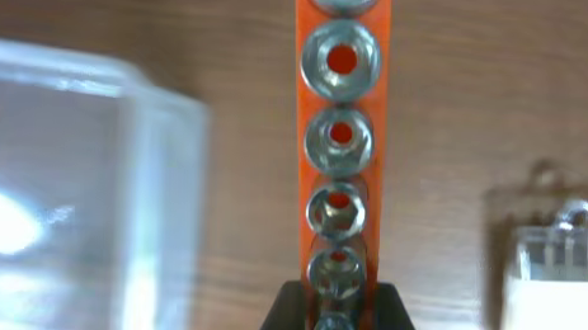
closer one? the surface at (351, 310) / the surface at (569, 171) -> the surface at (351, 310)
Which is further off, the surface at (140, 100) or the surface at (311, 126)? -> the surface at (140, 100)
Camera distance of the surface at (407, 202)? Use mm. -> about 244 millimeters
Give me the direct distance from the surface at (283, 74) to the surface at (202, 281). Use mm. -> about 138 millimeters
How far does the surface at (202, 281) lie from the point of view of this shot? Use mm. -> about 266 millimeters
